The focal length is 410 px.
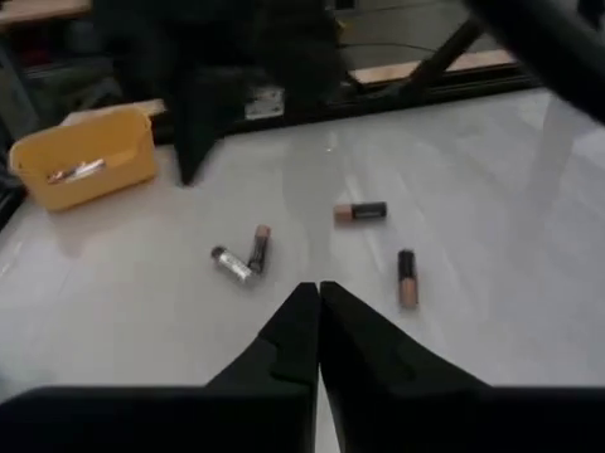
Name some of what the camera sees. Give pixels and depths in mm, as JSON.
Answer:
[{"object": "yellow bin", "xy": [87, 159], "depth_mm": 508}]

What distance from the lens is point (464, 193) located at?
0.41 meters

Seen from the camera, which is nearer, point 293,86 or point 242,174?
point 293,86

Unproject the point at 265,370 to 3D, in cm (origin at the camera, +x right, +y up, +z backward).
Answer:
(-0.6, -2.2, -6.1)

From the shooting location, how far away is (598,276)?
1.032ft

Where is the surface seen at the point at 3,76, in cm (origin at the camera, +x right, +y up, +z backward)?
(-233.0, 117.4, -301.4)

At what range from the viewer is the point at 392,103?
55.9 cm

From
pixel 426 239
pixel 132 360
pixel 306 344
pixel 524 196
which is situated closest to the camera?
pixel 306 344

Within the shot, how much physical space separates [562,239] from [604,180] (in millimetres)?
109

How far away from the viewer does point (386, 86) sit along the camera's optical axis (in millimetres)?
585

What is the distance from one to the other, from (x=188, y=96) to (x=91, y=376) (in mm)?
205

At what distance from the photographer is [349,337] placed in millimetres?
74

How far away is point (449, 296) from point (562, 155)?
0.809 ft

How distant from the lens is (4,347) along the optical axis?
0.30 metres

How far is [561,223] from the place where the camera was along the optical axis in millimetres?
362

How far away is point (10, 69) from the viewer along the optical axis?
9.221ft

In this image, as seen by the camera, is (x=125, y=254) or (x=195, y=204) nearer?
(x=125, y=254)

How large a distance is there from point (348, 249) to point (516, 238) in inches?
5.51
